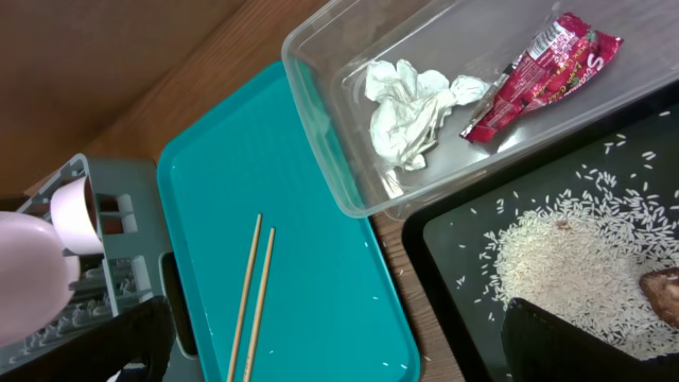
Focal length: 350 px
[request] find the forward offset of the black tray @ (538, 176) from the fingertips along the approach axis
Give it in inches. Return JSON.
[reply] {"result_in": 8.3}
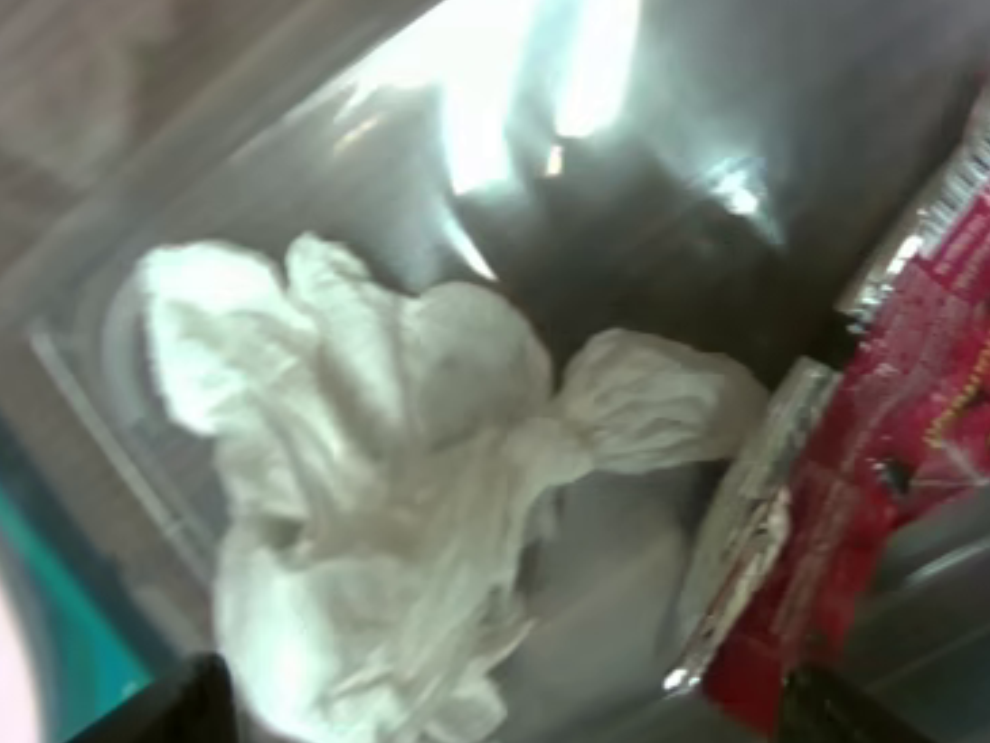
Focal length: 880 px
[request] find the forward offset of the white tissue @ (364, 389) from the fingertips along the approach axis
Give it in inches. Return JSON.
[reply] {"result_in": 3.8}
